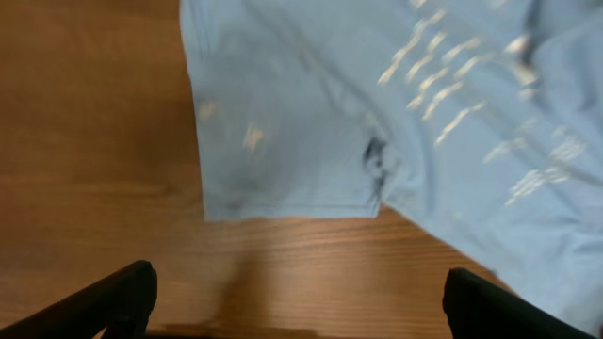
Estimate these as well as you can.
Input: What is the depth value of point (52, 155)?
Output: 30.9 centimetres
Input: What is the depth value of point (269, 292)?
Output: 37.6 centimetres
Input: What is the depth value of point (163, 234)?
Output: 34.3 centimetres
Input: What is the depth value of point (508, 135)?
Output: 33.4 centimetres
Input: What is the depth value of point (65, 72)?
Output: 28.7 centimetres
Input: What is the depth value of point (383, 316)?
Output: 39.8 centimetres
